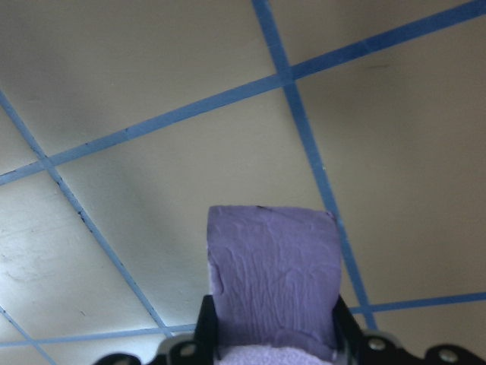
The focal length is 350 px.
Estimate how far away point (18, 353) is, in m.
0.542
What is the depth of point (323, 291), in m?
0.134
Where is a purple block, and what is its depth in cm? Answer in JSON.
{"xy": [274, 258], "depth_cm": 13.6}
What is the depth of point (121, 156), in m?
0.310
